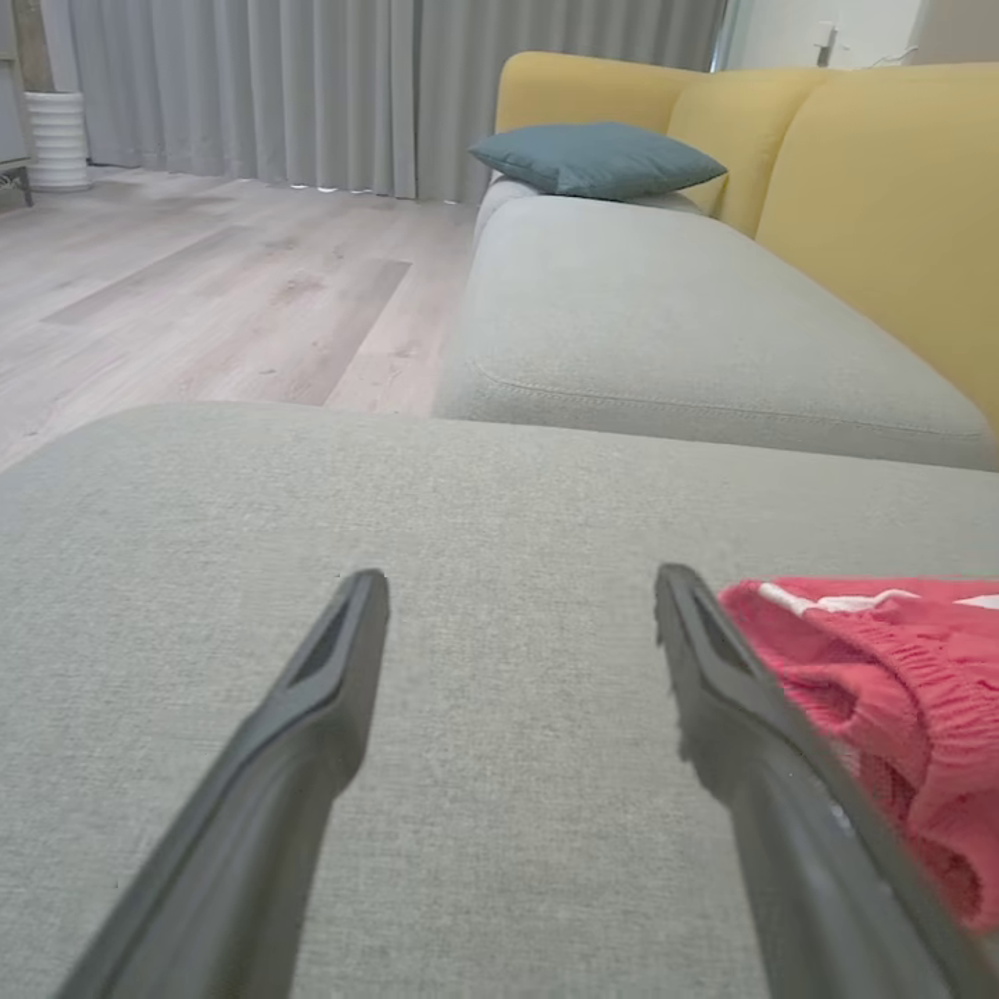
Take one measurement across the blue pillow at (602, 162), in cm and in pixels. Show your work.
Real size ≈ 65.8 cm
Edge pixels: (469, 150), (725, 173)
Size in the image = √((725 - 469)² + (173 - 150)²) = 257 px
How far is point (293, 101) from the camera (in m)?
3.277
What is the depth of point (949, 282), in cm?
81.6
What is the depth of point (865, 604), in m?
0.217
